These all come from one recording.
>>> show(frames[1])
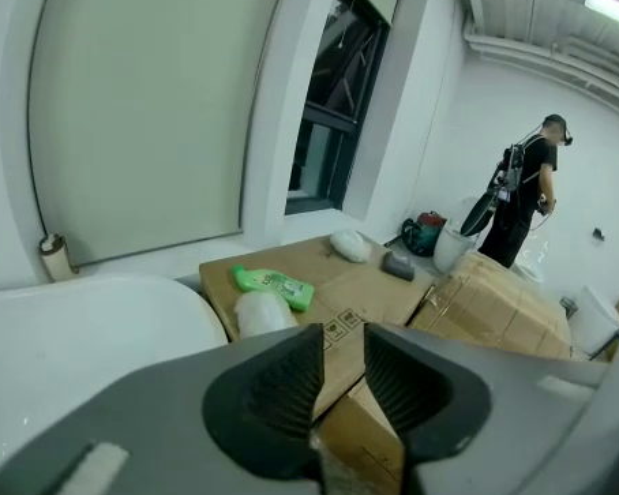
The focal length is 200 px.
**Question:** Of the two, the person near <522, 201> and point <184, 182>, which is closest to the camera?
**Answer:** point <184, 182>

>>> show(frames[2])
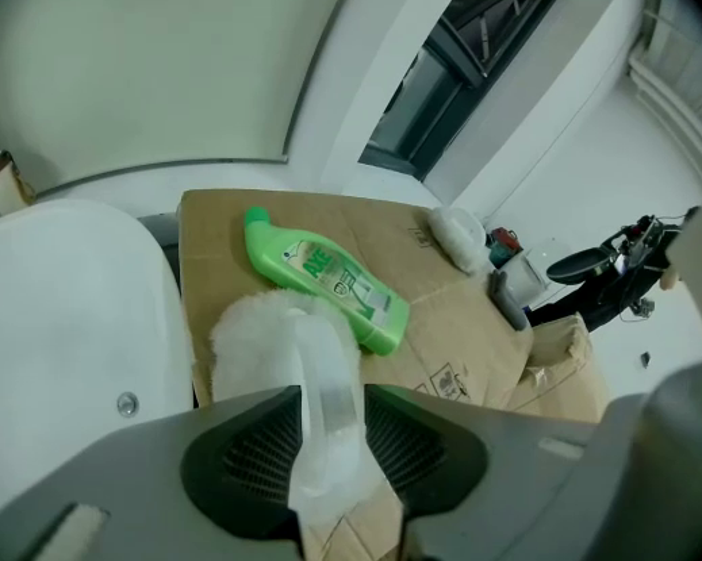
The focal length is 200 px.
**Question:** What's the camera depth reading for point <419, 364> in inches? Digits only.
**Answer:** 9.9

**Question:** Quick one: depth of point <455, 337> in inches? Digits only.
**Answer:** 12.3

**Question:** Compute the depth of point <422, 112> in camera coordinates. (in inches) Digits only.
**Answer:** 38.1

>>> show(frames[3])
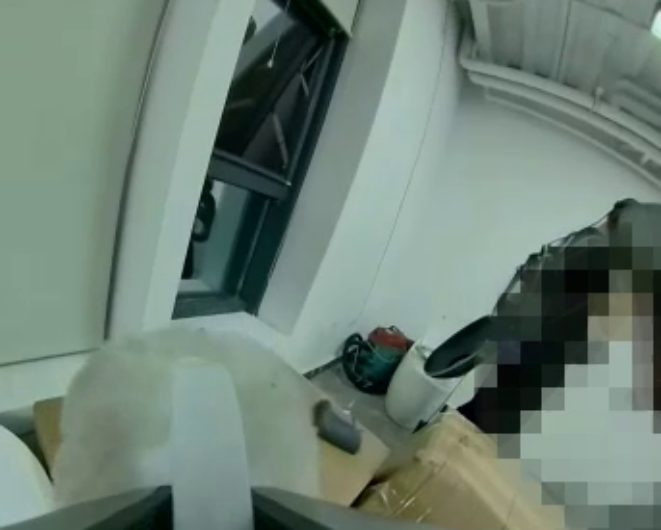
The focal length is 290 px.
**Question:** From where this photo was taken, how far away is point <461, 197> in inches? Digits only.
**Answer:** 99.8

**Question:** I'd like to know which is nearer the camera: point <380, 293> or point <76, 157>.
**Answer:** point <76, 157>

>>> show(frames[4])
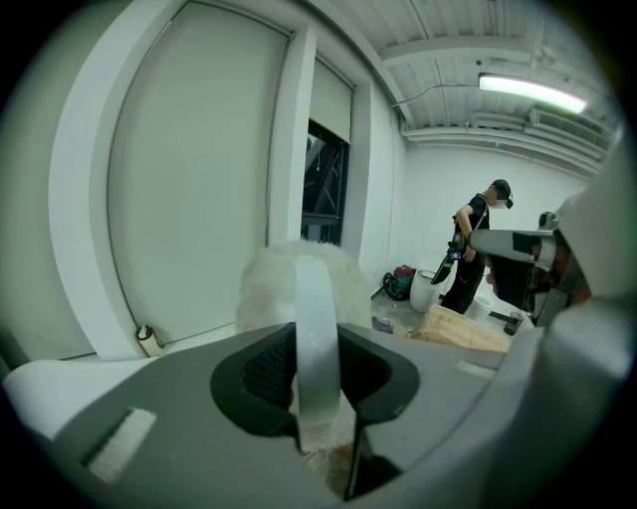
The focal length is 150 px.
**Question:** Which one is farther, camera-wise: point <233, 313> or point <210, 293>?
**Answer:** point <233, 313>

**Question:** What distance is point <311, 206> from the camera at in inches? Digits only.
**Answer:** 63.8

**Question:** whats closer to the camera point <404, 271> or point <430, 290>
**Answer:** point <430, 290>

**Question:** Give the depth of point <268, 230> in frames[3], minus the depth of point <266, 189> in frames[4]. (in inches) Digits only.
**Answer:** 26.6

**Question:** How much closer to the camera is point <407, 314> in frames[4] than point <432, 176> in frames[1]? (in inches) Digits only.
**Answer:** 15.7

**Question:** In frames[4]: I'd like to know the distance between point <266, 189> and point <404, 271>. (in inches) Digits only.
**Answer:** 93.7

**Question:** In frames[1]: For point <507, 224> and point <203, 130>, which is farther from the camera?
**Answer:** point <507, 224>

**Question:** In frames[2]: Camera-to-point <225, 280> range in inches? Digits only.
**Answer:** 7.5

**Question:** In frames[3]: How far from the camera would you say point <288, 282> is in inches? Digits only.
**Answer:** 56.8

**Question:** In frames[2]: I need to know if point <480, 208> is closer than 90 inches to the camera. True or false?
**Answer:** true

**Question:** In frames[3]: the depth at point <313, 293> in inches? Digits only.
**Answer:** 56.5

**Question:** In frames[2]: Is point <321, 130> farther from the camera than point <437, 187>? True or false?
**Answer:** false

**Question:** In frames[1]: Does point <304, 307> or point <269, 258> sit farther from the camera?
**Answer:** point <269, 258>

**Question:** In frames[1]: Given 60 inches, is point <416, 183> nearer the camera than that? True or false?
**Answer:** false

